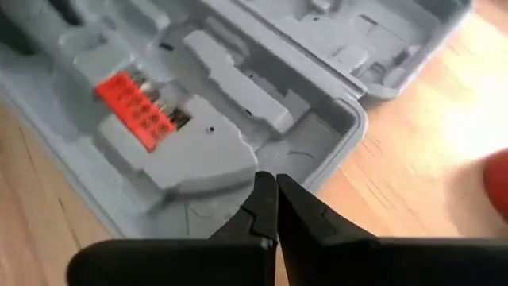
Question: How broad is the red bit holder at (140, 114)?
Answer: 1.7 centimeters

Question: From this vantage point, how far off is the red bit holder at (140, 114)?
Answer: 12.3 centimeters

